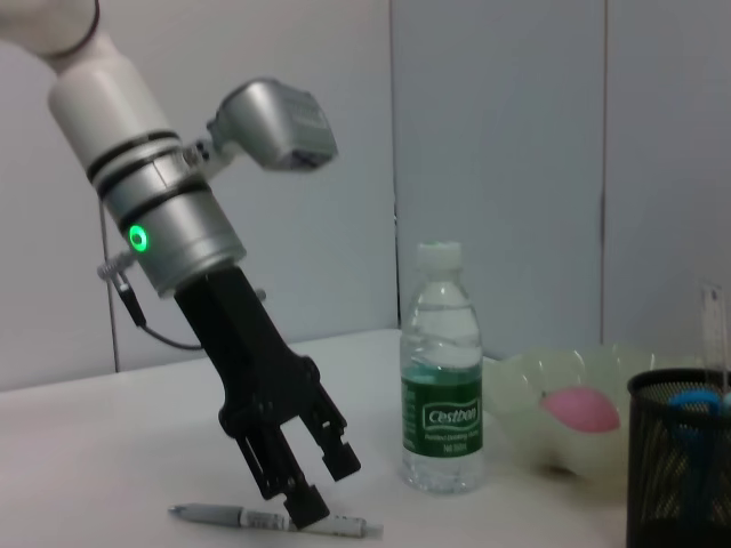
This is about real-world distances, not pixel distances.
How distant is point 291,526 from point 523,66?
537 millimetres

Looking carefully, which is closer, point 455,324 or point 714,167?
point 455,324

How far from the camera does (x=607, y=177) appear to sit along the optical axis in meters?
0.667

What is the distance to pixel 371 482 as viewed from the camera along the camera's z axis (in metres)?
0.519

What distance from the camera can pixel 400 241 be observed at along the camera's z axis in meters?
1.021

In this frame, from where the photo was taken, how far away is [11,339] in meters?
0.794

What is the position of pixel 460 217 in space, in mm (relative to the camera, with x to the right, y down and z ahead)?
(112, -74, 883)

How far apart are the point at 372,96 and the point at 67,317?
1.617 feet

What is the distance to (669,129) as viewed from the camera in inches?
23.67

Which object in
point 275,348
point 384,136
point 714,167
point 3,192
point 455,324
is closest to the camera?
point 275,348

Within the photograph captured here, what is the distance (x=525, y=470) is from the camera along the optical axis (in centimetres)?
53.2

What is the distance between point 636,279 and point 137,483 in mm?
469

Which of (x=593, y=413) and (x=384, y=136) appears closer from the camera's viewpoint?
(x=593, y=413)

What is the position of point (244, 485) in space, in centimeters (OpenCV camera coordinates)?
(-9.6, 15.8, 52.2)

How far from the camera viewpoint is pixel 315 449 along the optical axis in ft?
1.930

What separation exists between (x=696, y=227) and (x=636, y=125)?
11.0 centimetres

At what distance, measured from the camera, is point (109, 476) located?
0.546m

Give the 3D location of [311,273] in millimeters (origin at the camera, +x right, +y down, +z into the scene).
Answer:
(-87, -3, 968)

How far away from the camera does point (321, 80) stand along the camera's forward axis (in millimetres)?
933

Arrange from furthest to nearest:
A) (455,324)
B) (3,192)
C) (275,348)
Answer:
(3,192) > (455,324) > (275,348)

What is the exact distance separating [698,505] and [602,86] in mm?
428

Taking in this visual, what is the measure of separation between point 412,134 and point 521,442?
0.542 meters

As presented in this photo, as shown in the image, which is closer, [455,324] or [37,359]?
[455,324]
